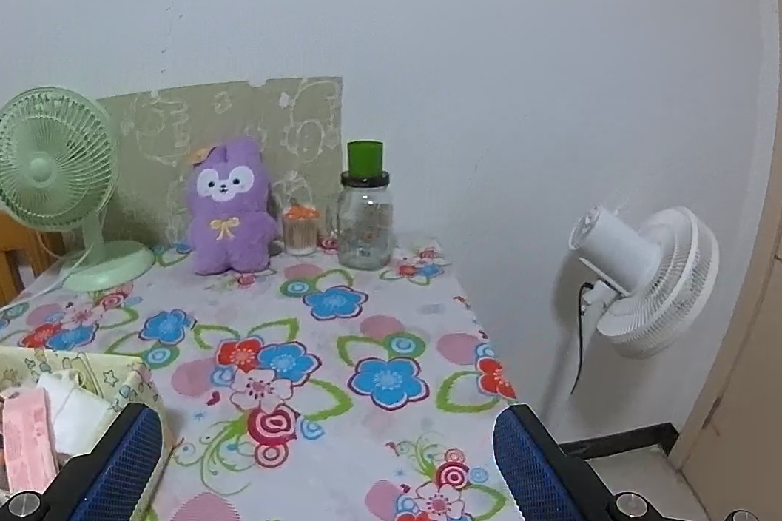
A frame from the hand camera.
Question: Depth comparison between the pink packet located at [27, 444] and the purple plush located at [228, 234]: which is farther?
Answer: The purple plush

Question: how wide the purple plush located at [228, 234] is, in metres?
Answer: 0.124 metres

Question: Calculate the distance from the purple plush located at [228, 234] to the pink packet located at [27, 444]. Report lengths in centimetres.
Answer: 45.7 centimetres

